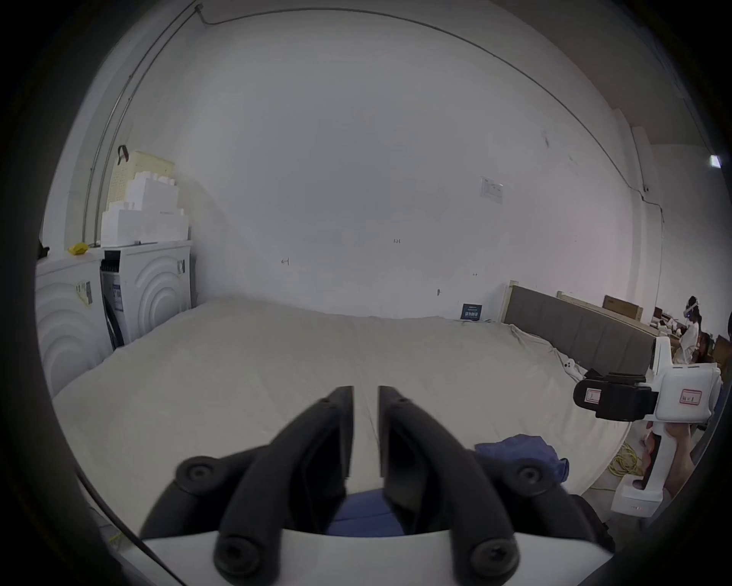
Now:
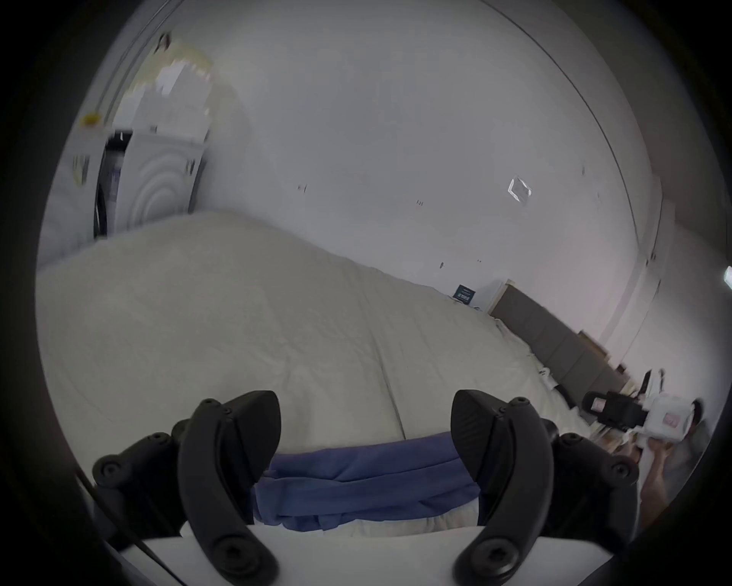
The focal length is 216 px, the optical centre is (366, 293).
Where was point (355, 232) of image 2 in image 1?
[345, 287]
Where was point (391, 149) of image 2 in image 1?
[353, 199]
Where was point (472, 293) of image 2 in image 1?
[479, 307]
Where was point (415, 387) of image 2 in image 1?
hidden
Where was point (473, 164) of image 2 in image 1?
[436, 183]
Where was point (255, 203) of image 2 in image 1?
[248, 285]
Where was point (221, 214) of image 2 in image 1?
[219, 303]
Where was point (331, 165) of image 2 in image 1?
[304, 232]
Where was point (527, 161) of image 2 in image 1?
[488, 157]
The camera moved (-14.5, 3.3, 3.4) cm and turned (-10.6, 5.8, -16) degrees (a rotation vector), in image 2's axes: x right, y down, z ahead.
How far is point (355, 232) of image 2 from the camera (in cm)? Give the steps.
Match in image 1: (345, 287)
Lens distortion: small
With the camera's turn undone = (345, 287) rotated by (10.6, -5.8, 16) degrees = (330, 237)
Shift in x = 330 - 355 = -25 px
Pixels from centre = 330 - 366 = -36 px
Depth = (focal length * move right - pixels from centre * move ahead) / shift = (216 * (-14.5) - (-36) * 3.4) / (-25) = (-3132 - (-122.4)) / (-25) = -3009.6 / (-25) = 120.4 cm
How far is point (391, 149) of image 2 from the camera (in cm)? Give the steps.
Match in image 1: (353, 199)
Lens distortion: too large to triangulate
Depth ≈ 103.3 cm
